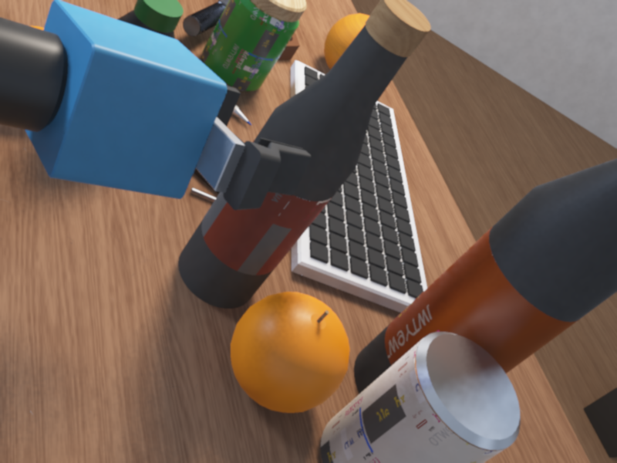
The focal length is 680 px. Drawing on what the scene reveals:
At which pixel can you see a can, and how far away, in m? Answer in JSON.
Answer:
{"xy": [429, 409], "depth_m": 0.362}

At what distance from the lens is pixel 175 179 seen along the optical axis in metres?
0.305

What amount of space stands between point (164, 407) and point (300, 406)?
0.080 meters

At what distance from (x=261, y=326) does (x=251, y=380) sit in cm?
3.2

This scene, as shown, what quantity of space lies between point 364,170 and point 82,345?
343 mm

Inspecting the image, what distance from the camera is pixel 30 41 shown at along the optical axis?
26.4 centimetres

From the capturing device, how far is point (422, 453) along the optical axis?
0.373 metres

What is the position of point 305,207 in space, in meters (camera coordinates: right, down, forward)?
(-0.002, -0.014, 0.411)

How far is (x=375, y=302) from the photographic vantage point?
562mm

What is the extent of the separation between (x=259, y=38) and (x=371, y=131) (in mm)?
163

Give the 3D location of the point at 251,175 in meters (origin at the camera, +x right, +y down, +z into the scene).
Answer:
(-0.024, -0.023, 0.285)

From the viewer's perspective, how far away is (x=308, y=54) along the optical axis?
796mm

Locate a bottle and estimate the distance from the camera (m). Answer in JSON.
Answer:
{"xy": [333, 146], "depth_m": 0.384}

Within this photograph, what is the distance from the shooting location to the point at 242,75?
646mm

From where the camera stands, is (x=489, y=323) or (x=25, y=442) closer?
(x=25, y=442)

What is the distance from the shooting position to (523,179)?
2797mm

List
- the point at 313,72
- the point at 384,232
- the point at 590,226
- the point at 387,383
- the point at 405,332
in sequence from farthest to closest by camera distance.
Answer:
the point at 313,72, the point at 384,232, the point at 405,332, the point at 387,383, the point at 590,226

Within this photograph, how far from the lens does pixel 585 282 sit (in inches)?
14.81

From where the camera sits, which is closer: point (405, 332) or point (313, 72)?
point (405, 332)
